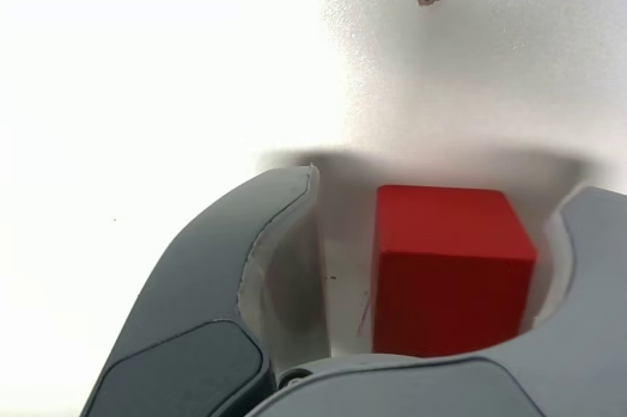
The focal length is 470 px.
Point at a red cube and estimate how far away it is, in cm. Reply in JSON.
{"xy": [451, 268], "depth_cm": 11.5}
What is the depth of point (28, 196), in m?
0.171
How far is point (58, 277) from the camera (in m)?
0.189
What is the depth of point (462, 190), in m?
0.148
